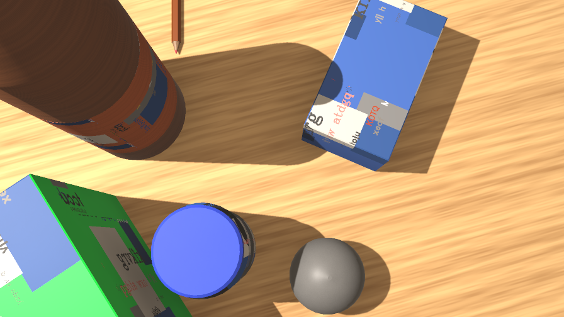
Prompt: From the ball at (327, 275), how far is the box at (373, 80), in mm?
Response: 154mm.

Prompt: In this image, is the box at (373, 80) over 300mm away from the camera? True or false?
Response: True.

Prompt: I'd like the distance from the camera to the jar at (202, 250). I need it in mm.
Response: 356mm.

Prompt: I'd like the distance from the camera to pixel (327, 193). I need it in mm.
Response: 475mm.

